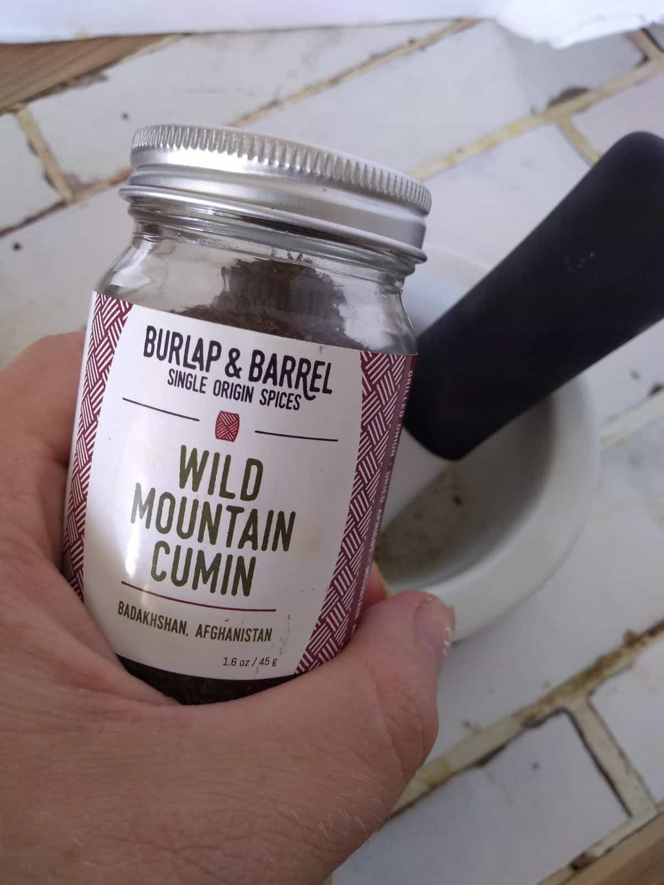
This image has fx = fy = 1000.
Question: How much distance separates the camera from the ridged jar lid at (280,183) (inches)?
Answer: Somewhere near 7.1 in.

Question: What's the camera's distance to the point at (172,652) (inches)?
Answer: I'd estimate 7.4 in.

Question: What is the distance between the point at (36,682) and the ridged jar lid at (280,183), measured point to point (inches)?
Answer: roughly 4.0 in

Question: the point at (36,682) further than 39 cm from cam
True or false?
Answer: false

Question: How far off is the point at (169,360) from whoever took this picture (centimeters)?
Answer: Somewhere near 17.9 cm.

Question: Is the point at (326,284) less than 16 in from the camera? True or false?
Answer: true

